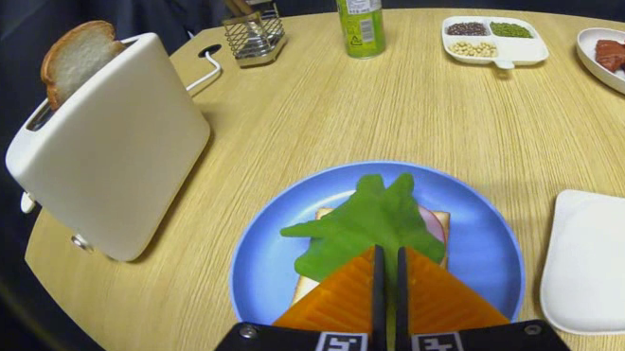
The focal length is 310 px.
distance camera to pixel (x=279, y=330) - 3.3 in
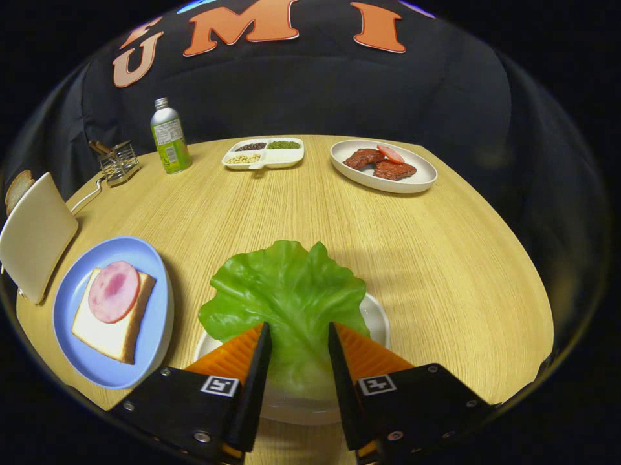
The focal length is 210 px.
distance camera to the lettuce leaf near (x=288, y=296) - 5.8 in
